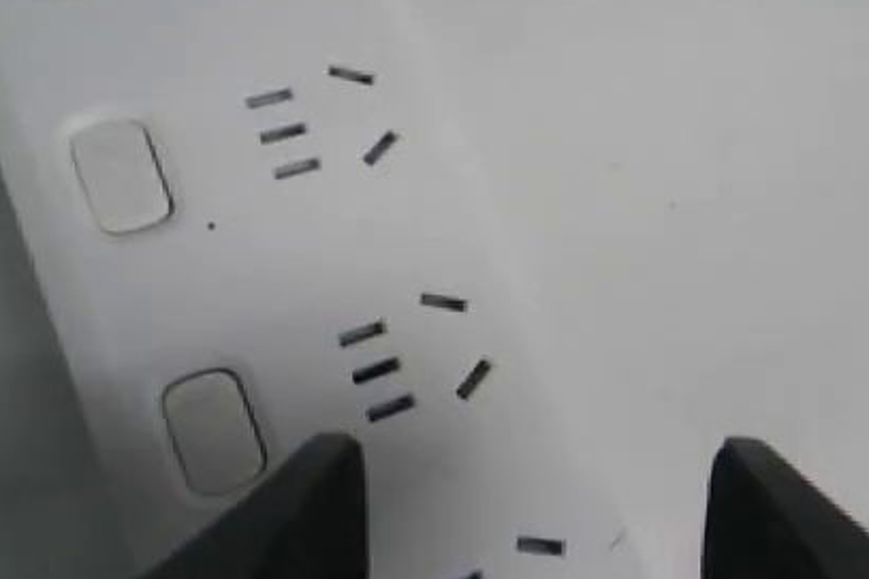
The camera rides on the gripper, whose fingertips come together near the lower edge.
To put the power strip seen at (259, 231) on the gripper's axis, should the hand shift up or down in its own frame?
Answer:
It's up in the gripper's frame.
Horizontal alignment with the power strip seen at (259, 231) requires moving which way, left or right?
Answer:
Looks like left.
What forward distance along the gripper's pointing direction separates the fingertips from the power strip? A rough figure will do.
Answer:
The power strip: 0.06 m.
